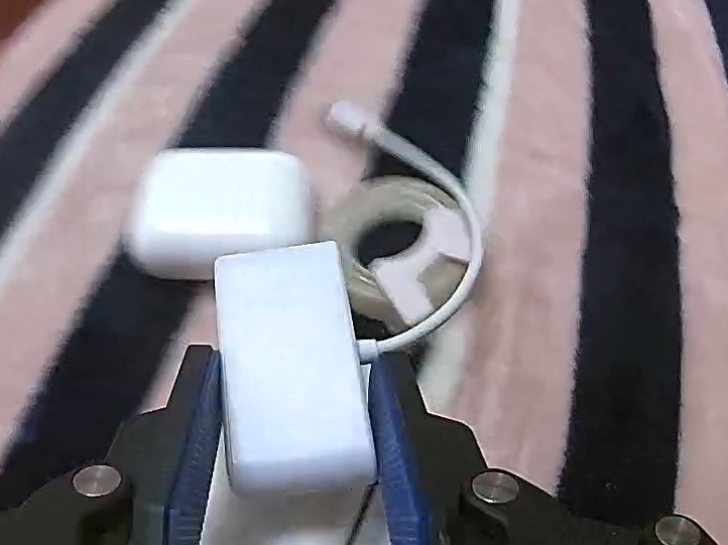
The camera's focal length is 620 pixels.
Before I pick it up, is the white rectangular charger block wider than 4 centimetres?
1. Yes
2. No
Answer: 2. No
